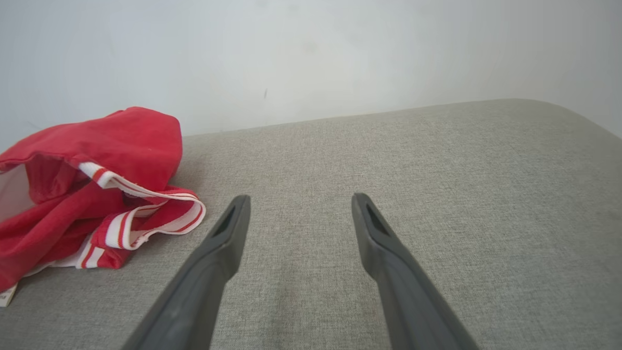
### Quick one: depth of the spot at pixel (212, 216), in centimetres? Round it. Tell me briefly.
The range from the camera to the spot at pixel (212, 216) is 22 cm.

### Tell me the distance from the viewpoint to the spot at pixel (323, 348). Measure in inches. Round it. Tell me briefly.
Along the camera's viewing axis, the spot at pixel (323, 348) is 5 in out.

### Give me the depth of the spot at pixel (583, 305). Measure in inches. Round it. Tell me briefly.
The distance between the lens and the spot at pixel (583, 305) is 5 in.

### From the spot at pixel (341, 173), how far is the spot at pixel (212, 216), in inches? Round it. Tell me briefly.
Between the spot at pixel (341, 173) and the spot at pixel (212, 216), the distance is 5 in.

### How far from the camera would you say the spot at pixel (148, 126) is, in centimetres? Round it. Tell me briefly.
In camera coordinates, the spot at pixel (148, 126) has a depth of 22 cm.

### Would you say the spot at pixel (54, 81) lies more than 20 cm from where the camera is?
yes

